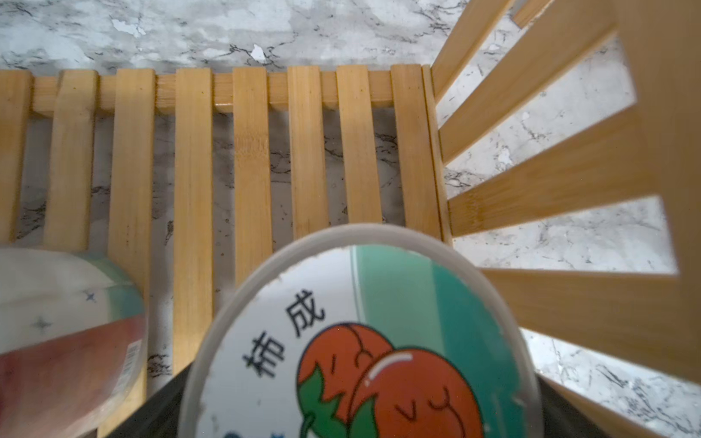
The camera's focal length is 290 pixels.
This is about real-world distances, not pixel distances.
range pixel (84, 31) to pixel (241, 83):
4.4 inches
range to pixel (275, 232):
6.9 inches
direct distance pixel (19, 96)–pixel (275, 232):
5.9 inches
